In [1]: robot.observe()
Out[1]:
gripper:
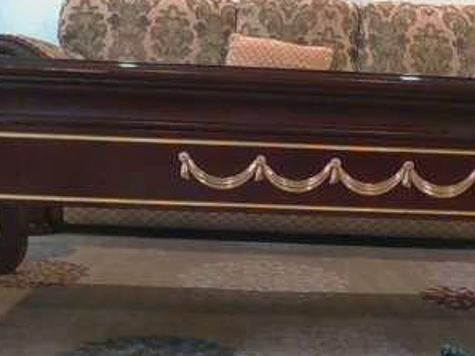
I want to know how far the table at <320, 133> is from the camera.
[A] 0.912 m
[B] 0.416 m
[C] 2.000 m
A
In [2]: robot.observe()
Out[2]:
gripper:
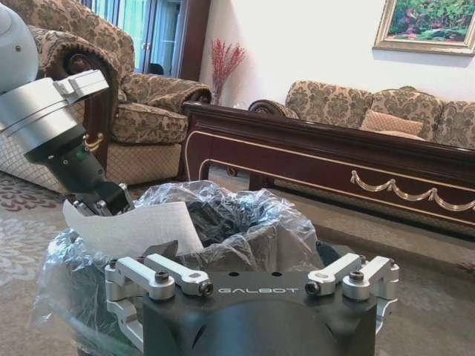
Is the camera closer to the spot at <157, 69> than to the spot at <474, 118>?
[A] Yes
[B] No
B
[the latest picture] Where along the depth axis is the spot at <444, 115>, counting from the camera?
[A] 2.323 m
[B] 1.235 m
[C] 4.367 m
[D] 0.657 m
A
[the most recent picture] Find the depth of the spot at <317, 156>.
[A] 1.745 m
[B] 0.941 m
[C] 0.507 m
B
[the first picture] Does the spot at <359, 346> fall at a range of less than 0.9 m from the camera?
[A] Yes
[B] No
B
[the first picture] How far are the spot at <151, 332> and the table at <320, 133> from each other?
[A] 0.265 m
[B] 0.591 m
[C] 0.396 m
B
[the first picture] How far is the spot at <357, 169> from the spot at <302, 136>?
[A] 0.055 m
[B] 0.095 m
B
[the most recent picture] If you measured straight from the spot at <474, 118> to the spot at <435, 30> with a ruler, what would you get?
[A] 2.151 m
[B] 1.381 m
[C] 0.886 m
C
